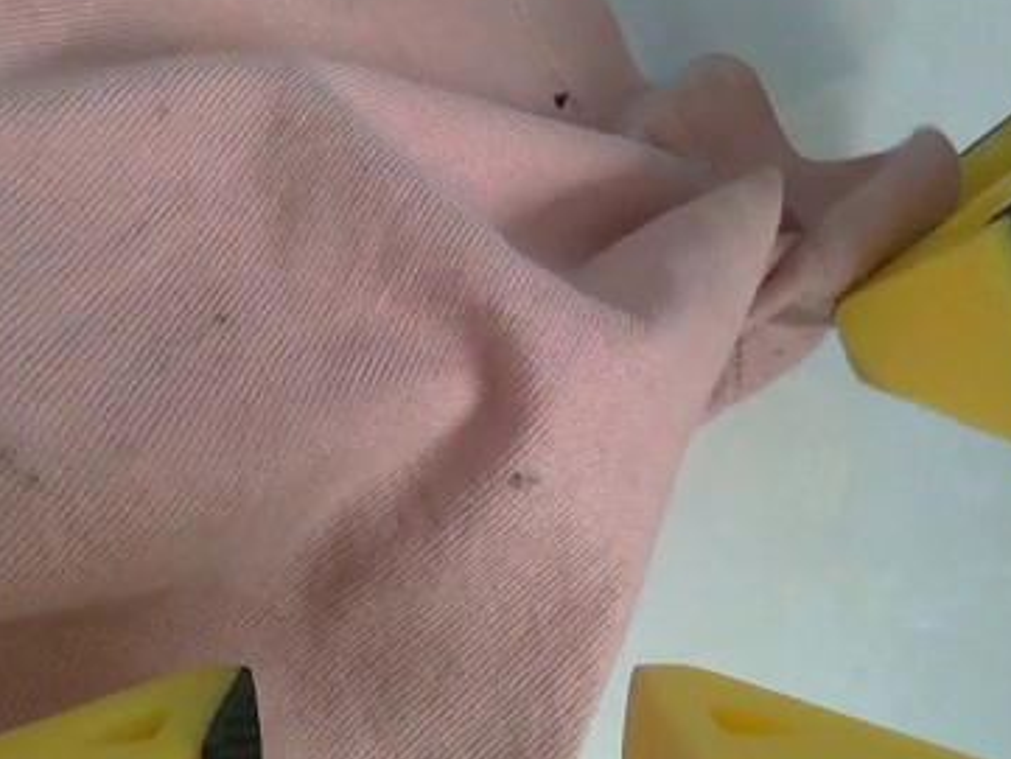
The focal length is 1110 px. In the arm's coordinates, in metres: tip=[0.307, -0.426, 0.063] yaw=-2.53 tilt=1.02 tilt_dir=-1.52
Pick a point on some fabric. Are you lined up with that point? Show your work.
Fabric: at (124, 231)
Going straight down, the gripper lands at: (290, 723)
Offset right in the picture ≈ -0.017 m
Offset up in the picture ≈ 0.052 m
Picture right, in the arm's axes = (cos(yaw), sin(yaw)) = (cos(-2.53), sin(-2.53)) = (-0.819, -0.574)
Picture up, in the arm's axes = (-sin(yaw), cos(yaw)) = (0.574, -0.819)
Move = offset right × picture right + offset up × picture up = -0.017 × (-0.819, -0.574) + 0.052 × (0.574, -0.819) = (0.044, -0.033) m
Target = tip + move = (0.307, -0.426) + (0.044, -0.033) = (0.351, -0.459) m
Distance to move = √(0.044² + (-0.033)²) = 0.055 m
Lined up (within 0.02 m)? 0.055 ≥ 0.02, so no
